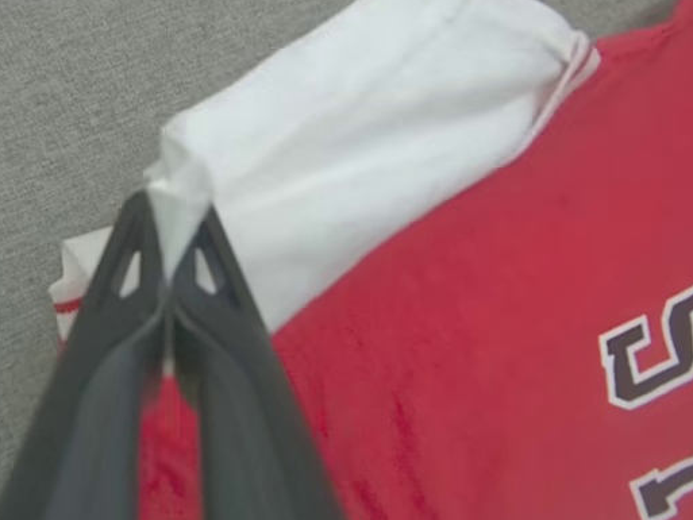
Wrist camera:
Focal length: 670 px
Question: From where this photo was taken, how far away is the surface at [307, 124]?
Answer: 13.5 cm

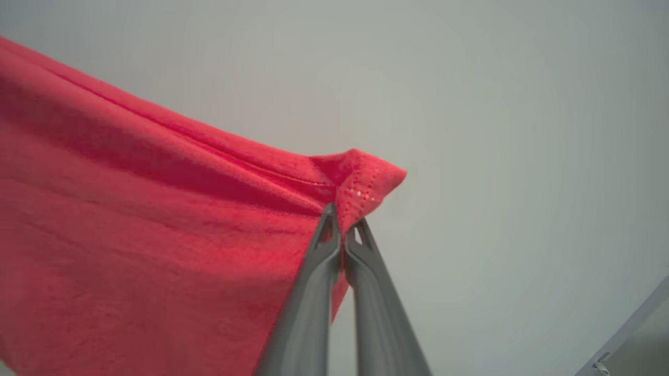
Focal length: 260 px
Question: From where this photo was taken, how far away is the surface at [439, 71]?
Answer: 23.2 cm

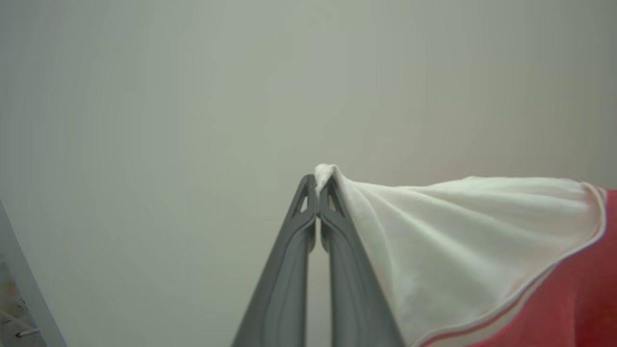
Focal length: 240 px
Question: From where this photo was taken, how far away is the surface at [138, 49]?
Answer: 32.5 cm

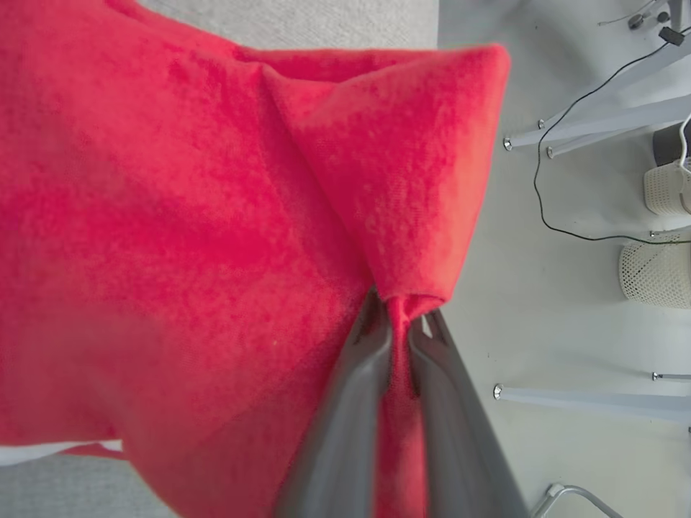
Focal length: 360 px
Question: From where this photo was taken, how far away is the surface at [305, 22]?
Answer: 19.9 cm

